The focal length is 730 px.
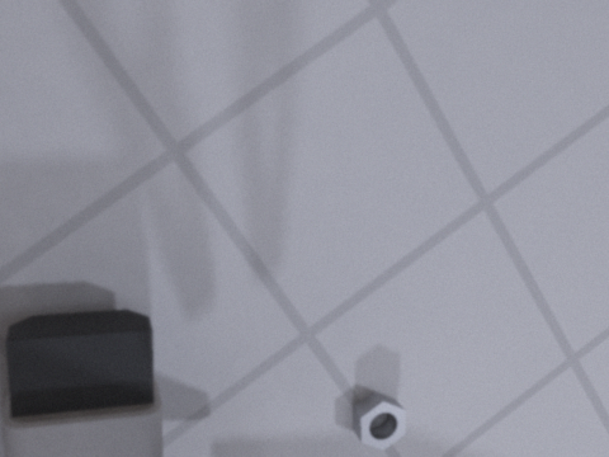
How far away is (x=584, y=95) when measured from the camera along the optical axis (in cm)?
15.0

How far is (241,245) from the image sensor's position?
136mm

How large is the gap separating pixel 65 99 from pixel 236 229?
3.8cm

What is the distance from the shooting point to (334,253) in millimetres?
142

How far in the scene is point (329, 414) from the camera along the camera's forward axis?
0.151m

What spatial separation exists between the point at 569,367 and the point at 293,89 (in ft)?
0.295

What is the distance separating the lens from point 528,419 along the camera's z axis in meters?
0.167

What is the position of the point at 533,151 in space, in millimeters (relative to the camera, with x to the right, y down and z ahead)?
(46, -16, 150)

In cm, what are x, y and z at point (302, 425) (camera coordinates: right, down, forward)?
(0.0, 4.0, 15.0)

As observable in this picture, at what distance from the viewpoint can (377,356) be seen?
0.151 meters

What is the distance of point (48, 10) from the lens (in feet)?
0.384

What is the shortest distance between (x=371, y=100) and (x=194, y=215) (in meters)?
0.039

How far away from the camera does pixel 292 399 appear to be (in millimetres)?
148

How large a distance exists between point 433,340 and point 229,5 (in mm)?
79

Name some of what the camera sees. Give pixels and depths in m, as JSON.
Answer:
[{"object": "plug", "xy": [83, 386], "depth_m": 0.120}, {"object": "nut", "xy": [383, 430], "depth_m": 0.153}]
